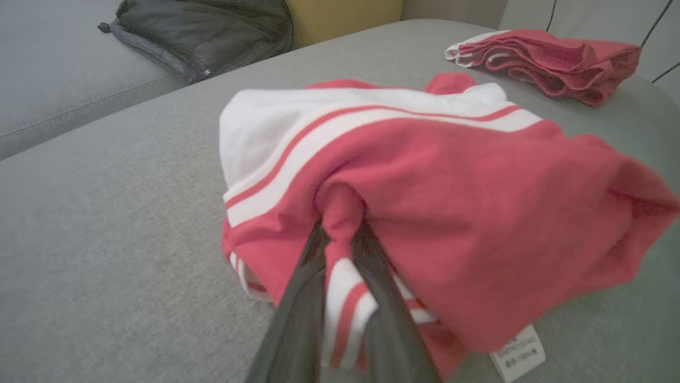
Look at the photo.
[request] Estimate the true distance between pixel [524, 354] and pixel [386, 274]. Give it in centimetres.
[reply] They're about 10.0 cm apart.
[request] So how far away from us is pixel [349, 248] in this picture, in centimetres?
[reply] 7.7 cm or so.
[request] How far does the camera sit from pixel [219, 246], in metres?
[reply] About 0.138 m.
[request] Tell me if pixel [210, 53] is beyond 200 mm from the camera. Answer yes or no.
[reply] yes
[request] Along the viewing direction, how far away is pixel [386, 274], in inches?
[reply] Its depth is about 2.7 in.
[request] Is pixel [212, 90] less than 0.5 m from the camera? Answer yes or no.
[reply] yes
